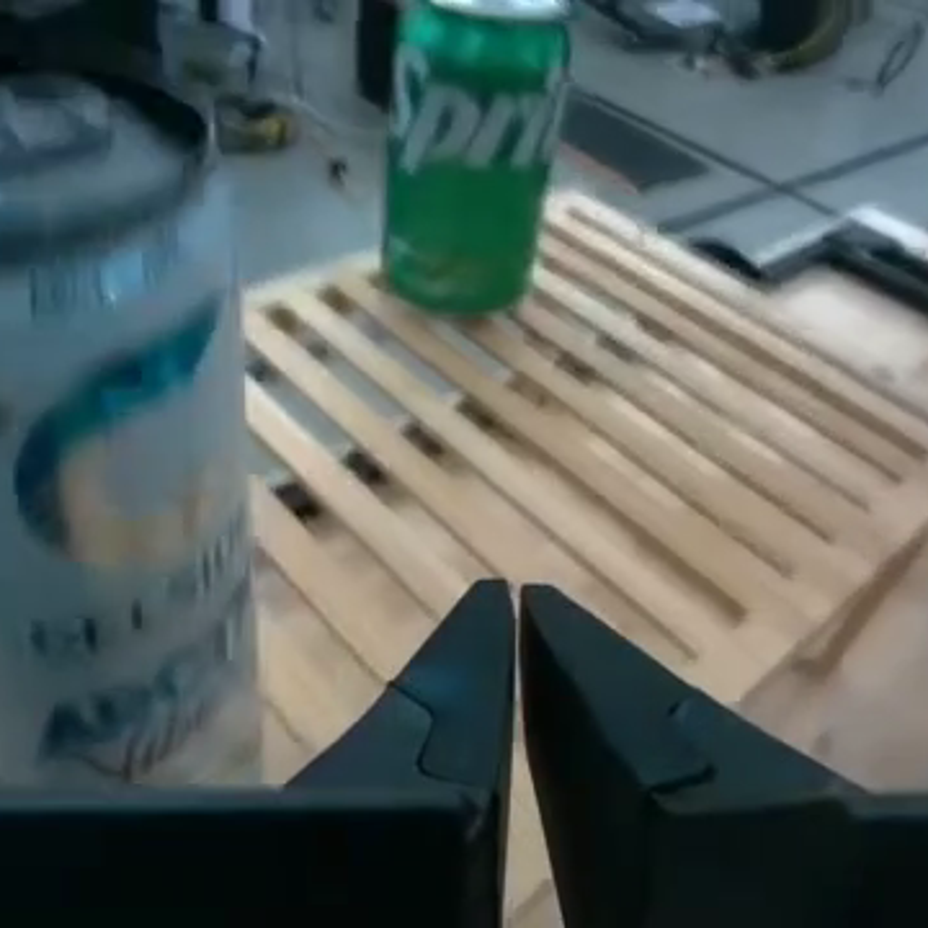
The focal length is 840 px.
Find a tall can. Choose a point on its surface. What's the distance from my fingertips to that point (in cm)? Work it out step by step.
Where the fingertips would meet: pixel (515, 617), depth ≈ 11.0 cm
Tall can: pixel (478, 99), depth ≈ 28.7 cm
Forward = object depth - fingertip depth = 28.7 - 11.0 = 17.7 cm
Right of the fingertips ≈ 0.4 cm
Down from the fingertips ≈ -14.7 cm
Distance = √(forward² + right² + down²) = √(17.7² + 0.4² + (-14.7)²) = 23.0 cm
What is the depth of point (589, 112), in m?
3.35
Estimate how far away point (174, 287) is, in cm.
8.9
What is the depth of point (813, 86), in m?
3.87
